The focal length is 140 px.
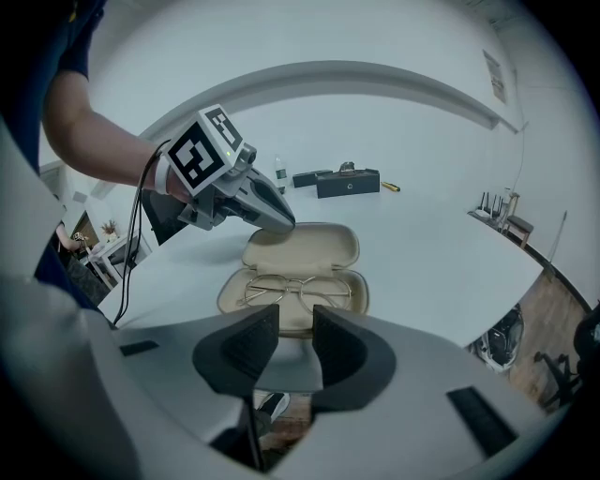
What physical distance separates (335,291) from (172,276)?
33.2 cm

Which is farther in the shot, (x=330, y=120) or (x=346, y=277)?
(x=330, y=120)

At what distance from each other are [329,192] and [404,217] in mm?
285

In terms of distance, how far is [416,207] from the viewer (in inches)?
13.17

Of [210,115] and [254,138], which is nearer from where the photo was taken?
[210,115]

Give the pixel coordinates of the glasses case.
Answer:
(357,291)

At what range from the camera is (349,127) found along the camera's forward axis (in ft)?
2.495

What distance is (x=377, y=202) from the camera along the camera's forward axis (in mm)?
405

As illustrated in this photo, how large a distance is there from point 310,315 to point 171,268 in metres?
0.351

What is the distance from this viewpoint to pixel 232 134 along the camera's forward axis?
0.138m

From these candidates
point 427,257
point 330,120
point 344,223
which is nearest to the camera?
point 427,257

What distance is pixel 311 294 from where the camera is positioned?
146 mm

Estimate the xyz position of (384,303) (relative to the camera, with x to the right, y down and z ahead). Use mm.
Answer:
(95, 76, 136)

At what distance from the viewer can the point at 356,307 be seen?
130 mm

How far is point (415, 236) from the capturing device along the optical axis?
8.87 inches

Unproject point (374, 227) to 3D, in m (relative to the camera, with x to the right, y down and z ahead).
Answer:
(0.160, -0.019, 0.283)

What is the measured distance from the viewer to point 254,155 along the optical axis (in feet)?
0.594

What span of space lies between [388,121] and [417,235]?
3.294ft
